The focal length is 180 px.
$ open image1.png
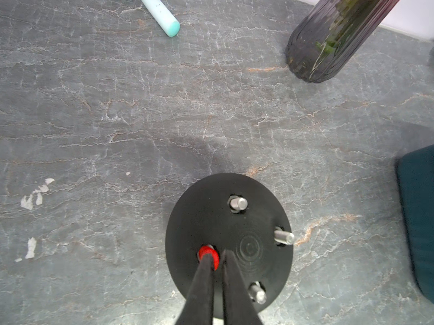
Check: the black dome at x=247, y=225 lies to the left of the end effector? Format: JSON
{"answer": false}
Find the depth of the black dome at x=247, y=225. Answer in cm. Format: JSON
{"answer_cm": 13.1}
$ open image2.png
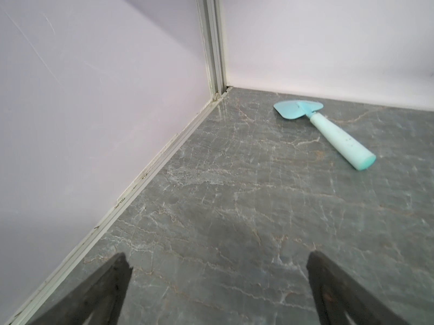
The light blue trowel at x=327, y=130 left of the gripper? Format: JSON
{"answer": false}
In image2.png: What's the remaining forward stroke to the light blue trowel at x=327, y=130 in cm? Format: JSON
{"answer_cm": 20.2}
